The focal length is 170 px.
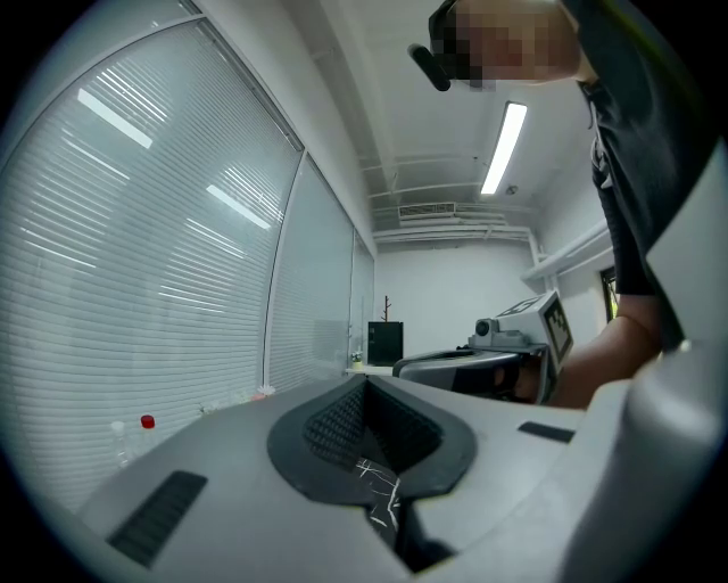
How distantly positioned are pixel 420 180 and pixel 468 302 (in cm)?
216.9

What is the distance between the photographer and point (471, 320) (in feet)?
8.44

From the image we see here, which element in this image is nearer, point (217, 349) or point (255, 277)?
point (217, 349)

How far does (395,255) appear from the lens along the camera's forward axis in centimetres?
321.7

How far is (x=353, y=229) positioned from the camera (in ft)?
6.61

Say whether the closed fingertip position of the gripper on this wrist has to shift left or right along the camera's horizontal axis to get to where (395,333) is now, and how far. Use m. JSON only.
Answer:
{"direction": "right", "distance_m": 0.335}

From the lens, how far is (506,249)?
105.54 inches

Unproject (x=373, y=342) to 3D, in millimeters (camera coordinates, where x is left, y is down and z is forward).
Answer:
(-104, 568, 1854)

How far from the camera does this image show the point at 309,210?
3.741 feet

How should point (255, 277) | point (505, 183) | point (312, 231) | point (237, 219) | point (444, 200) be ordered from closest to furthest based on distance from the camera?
point (237, 219) → point (255, 277) → point (312, 231) → point (505, 183) → point (444, 200)

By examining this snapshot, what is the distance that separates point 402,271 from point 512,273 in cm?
208.1

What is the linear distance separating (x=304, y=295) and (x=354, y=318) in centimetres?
96.0

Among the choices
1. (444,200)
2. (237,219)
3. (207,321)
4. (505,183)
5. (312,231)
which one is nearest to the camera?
(207,321)

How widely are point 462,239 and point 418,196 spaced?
1.18m

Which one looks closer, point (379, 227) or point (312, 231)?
point (312, 231)

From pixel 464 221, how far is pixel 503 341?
3.04m

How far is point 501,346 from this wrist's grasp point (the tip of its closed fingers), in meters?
0.14

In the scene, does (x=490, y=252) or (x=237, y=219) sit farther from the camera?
(x=490, y=252)

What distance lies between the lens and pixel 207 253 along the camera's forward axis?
0.49m

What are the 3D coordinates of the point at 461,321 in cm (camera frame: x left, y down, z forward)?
(-161.4, 51.2, 261.6)

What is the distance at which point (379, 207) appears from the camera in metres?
2.99

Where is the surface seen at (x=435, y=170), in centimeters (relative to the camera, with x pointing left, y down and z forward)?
(-106.8, -182.5, 217.0)

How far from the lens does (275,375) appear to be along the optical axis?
0.78 m

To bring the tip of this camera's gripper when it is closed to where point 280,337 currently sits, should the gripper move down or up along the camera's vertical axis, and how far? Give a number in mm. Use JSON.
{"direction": "down", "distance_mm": 195}

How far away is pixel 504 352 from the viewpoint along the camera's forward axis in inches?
5.42

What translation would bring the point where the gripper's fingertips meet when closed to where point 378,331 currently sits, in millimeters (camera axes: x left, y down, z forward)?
(-147, 403, 1764)

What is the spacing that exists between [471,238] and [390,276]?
1751 millimetres
